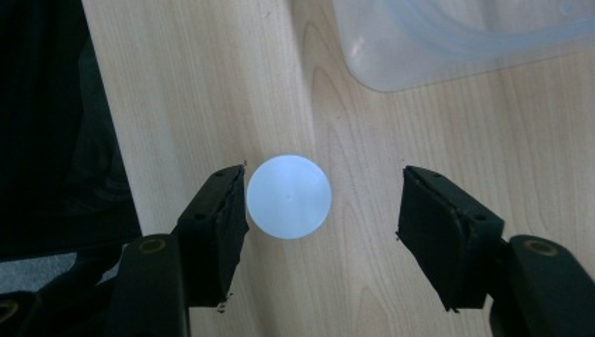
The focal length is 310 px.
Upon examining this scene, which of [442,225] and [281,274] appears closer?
[442,225]

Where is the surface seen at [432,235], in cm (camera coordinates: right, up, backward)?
(3.7, -1.8, -8.2)

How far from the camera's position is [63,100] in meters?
0.256

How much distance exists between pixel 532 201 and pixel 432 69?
0.365ft

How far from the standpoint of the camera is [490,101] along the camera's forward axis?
0.197 meters

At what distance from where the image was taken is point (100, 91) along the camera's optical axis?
0.265 m

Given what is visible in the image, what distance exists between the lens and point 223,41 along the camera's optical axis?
18.8 cm

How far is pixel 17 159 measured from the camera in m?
0.257

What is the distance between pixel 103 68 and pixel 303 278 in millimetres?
183

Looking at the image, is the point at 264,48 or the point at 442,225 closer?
the point at 442,225

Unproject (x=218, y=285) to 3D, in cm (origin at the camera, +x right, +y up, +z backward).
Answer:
(-1.9, -2.8, -7.4)

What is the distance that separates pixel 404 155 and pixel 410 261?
0.071m

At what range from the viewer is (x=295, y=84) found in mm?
192

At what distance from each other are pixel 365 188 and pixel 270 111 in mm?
78

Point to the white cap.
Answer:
[286,194]

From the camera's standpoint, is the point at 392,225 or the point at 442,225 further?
the point at 392,225

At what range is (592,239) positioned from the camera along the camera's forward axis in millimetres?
206

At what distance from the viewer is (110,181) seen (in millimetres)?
306
